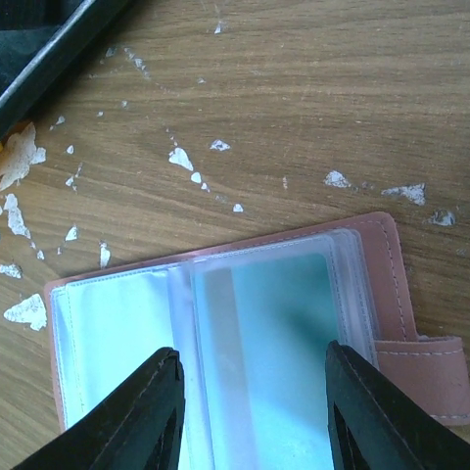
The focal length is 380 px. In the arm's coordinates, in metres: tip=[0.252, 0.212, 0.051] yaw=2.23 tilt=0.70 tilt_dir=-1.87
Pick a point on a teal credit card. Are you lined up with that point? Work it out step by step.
Teal credit card: pixel (267, 315)
Going straight down, the gripper lands at: (290, 349)
Error right in the image ≈ -0.008 m
Error up in the image ≈ 0.010 m
Image right, in the arm's axes = (cos(yaw), sin(yaw)) = (cos(2.23), sin(2.23)) = (-0.612, 0.790)
Image up, in the arm's axes = (-sin(yaw), cos(yaw)) = (-0.790, -0.612)
Move = error right × image right + error up × image up = -0.008 × (-0.612, 0.790) + 0.010 × (-0.790, -0.612) = (-0.003, -0.012) m
Goal = tip + move = (0.252, 0.212) + (-0.003, -0.012) = (0.249, 0.200) m
Distance to move = √((-0.003)² + (-0.012)²) = 0.012 m
Lined up (within 0.02 m)? 0.012 < 0.02, so yes
